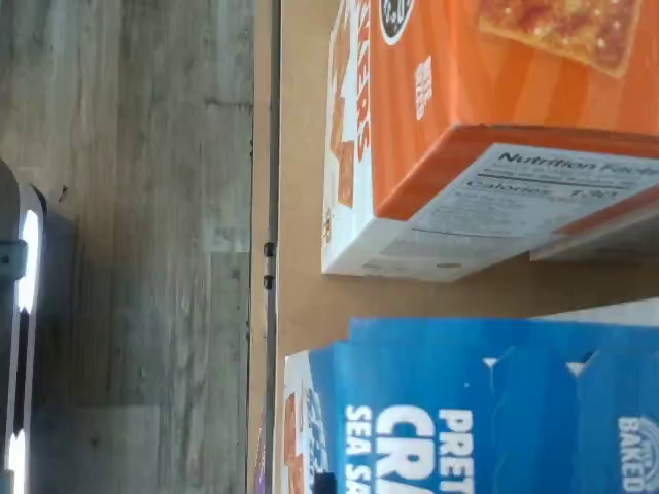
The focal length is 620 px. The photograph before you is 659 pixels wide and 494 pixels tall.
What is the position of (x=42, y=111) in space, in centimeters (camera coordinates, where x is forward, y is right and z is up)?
(102.7, -48.5, 24.0)

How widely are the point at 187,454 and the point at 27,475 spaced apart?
0.287 meters

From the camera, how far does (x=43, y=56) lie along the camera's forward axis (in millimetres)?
1044

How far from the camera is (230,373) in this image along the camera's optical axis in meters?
1.002

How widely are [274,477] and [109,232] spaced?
2.590 feet

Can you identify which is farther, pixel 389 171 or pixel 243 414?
pixel 243 414

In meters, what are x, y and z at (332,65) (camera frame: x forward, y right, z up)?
(0.328, -0.003, 0.102)

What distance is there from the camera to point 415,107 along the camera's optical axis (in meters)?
0.154

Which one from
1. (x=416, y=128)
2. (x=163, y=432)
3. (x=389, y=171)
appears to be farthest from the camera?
(x=163, y=432)

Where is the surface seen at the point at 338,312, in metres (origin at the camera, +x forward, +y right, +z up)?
(0.325, 0.000, -0.029)

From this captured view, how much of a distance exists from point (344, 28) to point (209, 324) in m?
0.790

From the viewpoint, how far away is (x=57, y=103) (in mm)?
1033

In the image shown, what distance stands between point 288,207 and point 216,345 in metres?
0.715

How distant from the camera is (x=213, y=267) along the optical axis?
3.373 ft

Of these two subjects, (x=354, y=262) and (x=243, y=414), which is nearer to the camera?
(x=354, y=262)

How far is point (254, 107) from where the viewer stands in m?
1.030

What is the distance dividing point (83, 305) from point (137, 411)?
187 millimetres

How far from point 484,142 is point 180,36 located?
1.065 meters

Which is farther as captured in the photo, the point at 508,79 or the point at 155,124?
the point at 155,124

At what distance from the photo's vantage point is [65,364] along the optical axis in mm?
965

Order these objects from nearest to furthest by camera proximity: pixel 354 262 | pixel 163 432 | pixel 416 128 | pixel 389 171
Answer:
pixel 416 128
pixel 389 171
pixel 354 262
pixel 163 432

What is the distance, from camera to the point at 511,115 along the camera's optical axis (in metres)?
0.126

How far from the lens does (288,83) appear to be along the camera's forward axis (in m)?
0.345
